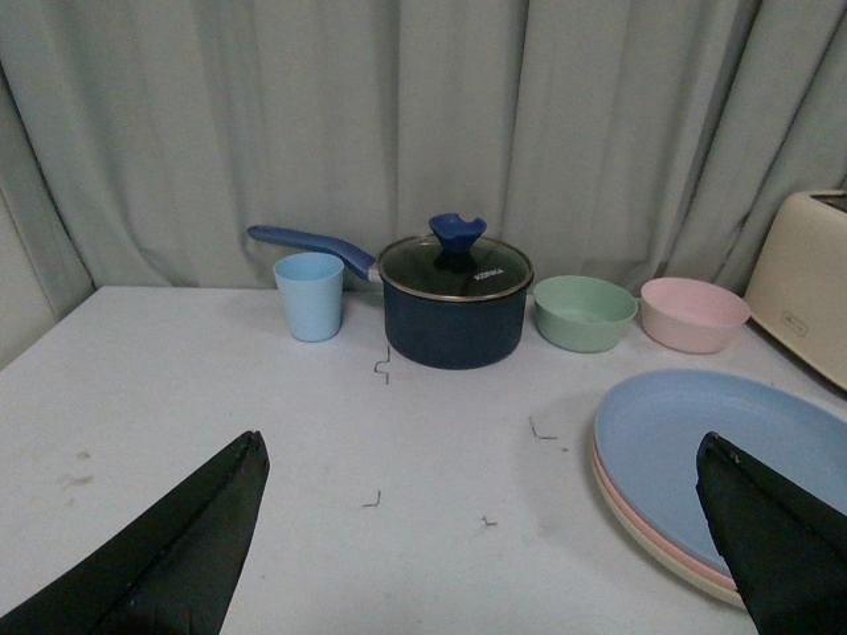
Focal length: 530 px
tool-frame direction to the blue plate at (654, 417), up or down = down
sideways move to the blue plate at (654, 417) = 20.0 centimeters to the right
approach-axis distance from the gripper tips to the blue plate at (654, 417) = 29.1 centimeters
